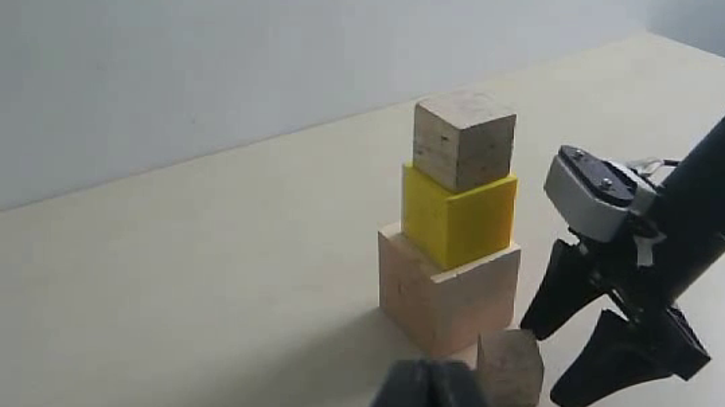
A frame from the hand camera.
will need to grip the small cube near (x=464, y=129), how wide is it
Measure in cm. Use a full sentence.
The physical width of the small cube near (x=464, y=129) comes out to 6.6 cm.
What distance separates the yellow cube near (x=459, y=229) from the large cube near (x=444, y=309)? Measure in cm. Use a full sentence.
Between the yellow cube near (x=459, y=229) and the large cube near (x=444, y=309), the distance is 6.3 cm.
